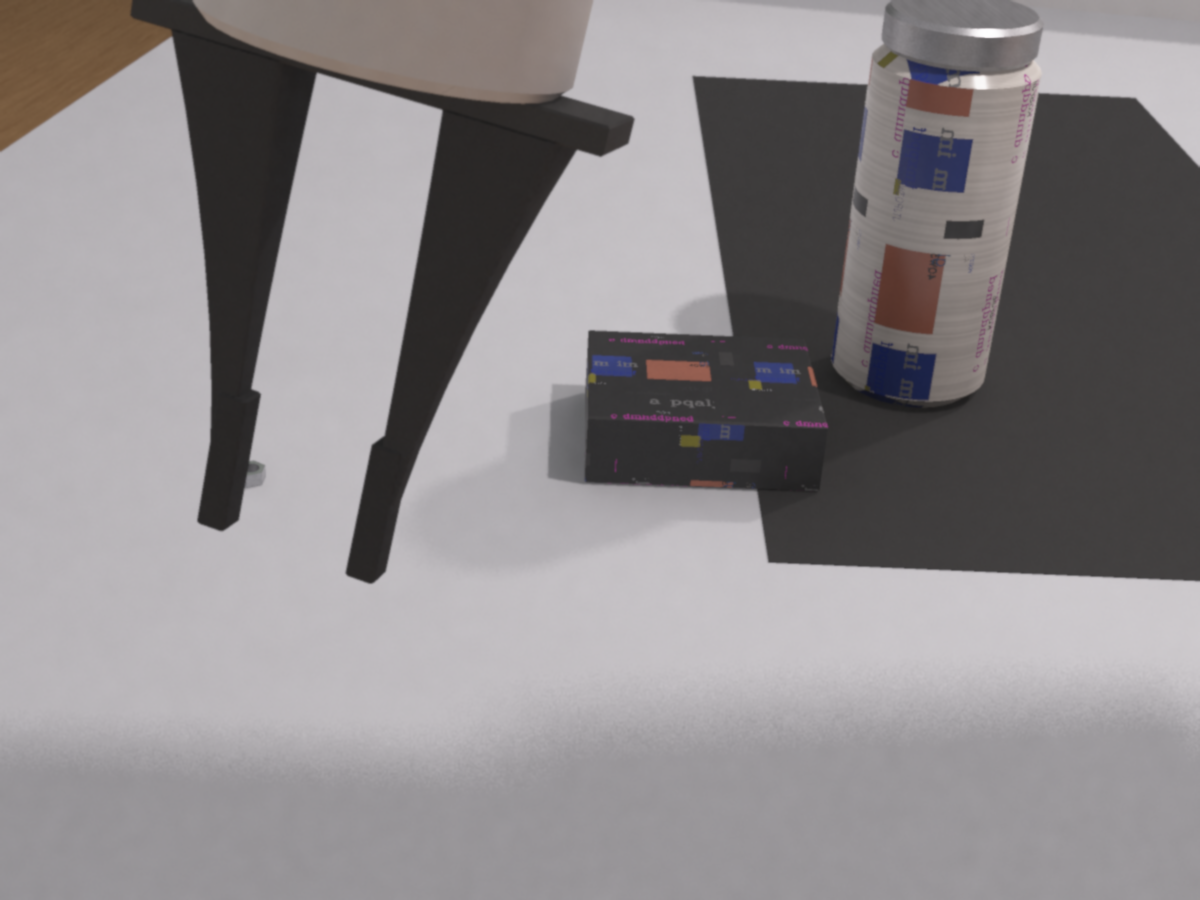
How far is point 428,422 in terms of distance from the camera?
33.7 cm

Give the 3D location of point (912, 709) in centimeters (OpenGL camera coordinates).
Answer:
(9.3, -7.7, -48.1)

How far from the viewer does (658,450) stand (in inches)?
22.72

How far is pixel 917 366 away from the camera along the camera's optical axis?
0.632 meters

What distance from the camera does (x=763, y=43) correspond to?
110.1 cm

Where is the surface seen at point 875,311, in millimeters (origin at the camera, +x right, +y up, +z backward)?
(107, 54, -629)

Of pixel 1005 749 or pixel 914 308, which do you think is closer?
pixel 1005 749

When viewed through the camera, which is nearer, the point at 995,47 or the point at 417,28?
the point at 417,28

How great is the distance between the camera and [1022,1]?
122.5 centimetres

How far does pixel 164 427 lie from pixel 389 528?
28.5 cm

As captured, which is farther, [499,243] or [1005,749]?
[1005,749]

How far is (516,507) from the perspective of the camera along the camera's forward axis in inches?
22.37

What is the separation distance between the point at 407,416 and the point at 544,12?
89mm

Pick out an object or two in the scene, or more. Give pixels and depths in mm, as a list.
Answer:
- jar (935, 197): 598 mm

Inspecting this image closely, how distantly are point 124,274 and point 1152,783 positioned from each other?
0.486 m

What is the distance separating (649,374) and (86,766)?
25.2cm

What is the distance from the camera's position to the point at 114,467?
22.77 inches

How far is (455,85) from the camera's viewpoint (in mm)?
286
